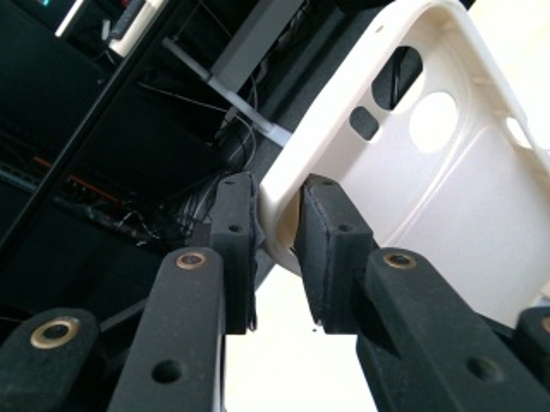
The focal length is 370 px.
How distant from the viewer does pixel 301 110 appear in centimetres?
157.1

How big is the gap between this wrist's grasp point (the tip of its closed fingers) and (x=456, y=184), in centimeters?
7.0

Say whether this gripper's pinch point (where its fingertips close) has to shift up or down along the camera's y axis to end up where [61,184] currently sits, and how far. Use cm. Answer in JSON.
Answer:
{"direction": "up", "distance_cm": 5.5}

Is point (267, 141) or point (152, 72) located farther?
point (267, 141)

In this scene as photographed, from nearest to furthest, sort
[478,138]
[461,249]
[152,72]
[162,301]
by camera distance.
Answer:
[162,301], [478,138], [461,249], [152,72]

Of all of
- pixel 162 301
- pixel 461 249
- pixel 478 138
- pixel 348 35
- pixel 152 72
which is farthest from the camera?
pixel 348 35

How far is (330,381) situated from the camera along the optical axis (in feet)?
0.857

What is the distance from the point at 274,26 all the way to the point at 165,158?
0.671 metres

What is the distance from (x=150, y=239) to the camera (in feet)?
5.169

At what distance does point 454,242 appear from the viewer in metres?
0.153

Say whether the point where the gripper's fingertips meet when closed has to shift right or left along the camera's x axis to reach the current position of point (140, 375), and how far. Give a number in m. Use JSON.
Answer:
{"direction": "left", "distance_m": 0.020}

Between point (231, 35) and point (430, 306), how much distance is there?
159.9 cm

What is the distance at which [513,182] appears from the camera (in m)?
0.148

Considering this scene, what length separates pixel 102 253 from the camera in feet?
3.979

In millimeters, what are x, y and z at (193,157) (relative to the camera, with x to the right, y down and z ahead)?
(-335, -199, 1505)

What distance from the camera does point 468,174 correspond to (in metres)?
0.139

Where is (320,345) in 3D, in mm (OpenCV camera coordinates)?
(34, 105, 283)

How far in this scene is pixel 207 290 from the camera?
0.066 m

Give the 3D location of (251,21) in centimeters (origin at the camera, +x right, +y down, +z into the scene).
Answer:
(-9.0, -70.0, 140.8)

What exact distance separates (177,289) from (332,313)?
37mm

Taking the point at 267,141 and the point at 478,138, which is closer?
the point at 478,138

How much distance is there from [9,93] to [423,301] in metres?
1.530

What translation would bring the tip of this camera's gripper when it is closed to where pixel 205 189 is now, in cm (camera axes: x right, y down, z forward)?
(-33.1, -8.4, 162.3)

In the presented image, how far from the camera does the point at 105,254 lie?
121.9 centimetres

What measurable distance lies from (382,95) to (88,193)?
1213 mm

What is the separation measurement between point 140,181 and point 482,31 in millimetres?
1439

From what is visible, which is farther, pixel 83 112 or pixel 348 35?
pixel 348 35
